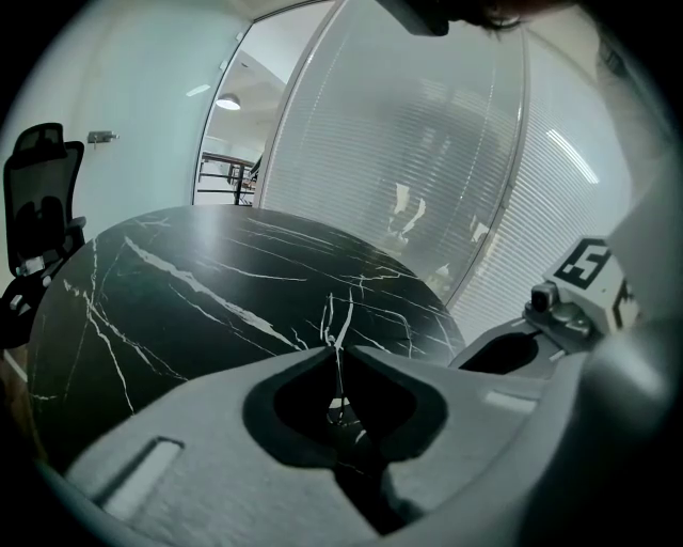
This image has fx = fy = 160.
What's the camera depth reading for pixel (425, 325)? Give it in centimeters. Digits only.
25.5
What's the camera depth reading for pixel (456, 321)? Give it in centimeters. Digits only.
66.2
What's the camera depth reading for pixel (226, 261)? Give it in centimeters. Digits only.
22.2
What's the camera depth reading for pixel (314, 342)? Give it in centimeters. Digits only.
15.9
